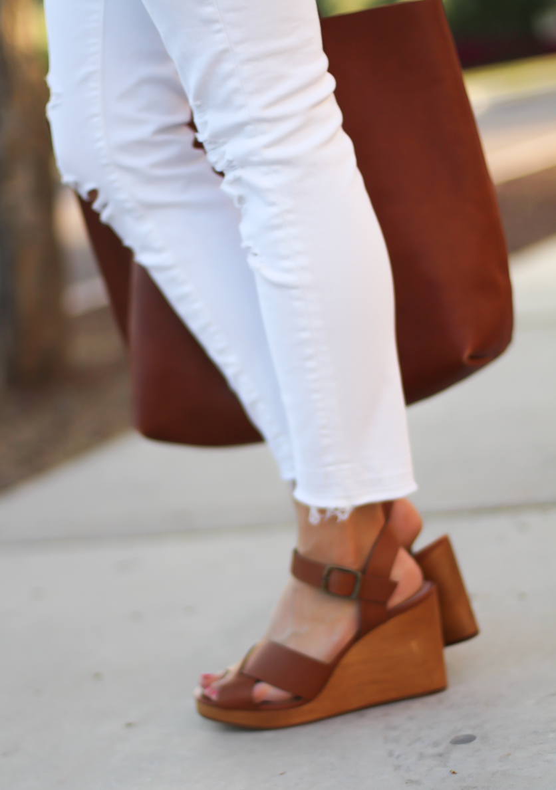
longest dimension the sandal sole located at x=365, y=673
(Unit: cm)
23
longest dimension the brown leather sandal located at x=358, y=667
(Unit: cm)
24
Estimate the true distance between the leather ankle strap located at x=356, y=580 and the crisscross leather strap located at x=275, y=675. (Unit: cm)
12
